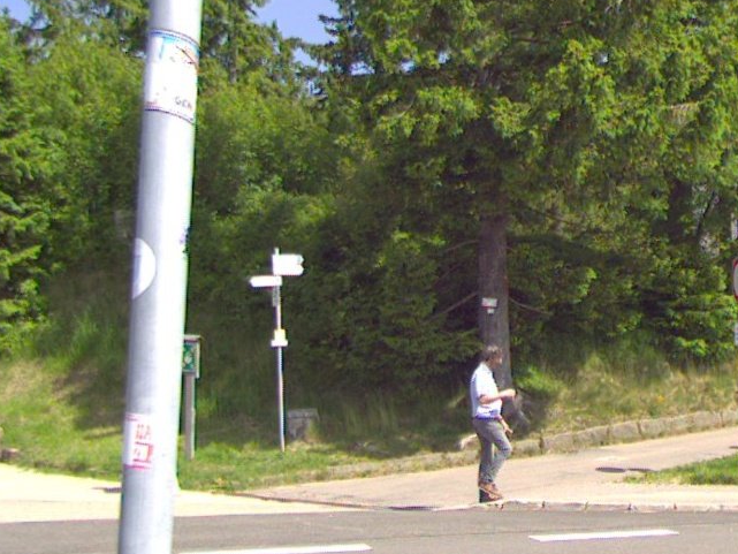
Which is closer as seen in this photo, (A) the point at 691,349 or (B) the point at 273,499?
(B) the point at 273,499

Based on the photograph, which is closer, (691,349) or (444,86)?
(444,86)

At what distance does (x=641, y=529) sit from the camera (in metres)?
9.63

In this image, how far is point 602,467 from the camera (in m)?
15.4

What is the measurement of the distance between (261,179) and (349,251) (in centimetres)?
531

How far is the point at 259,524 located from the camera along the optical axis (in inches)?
396

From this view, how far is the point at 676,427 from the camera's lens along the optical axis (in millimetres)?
18888

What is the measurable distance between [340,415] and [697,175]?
29.2 ft

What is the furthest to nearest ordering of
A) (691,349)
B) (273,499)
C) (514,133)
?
1. (691,349)
2. (514,133)
3. (273,499)

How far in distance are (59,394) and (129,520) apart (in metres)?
12.7

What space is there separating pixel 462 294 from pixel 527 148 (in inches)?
196

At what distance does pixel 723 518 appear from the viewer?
1025 centimetres

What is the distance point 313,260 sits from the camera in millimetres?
24082

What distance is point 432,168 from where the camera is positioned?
19551 mm

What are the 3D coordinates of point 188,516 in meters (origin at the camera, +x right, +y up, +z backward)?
(-1.73, -2.25, -11.24)

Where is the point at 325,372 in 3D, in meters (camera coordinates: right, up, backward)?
(-0.78, -1.75, -21.65)

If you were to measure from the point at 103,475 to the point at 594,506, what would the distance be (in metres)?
8.53

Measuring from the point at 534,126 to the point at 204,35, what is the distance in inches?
599

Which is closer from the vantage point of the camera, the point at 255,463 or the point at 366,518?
the point at 366,518

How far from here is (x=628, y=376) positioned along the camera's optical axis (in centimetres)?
2055

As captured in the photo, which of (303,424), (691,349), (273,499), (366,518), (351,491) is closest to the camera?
(366,518)

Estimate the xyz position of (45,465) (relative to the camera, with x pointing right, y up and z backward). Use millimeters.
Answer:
(-5129, -2933, -18853)

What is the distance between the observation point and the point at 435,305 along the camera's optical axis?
19.8m
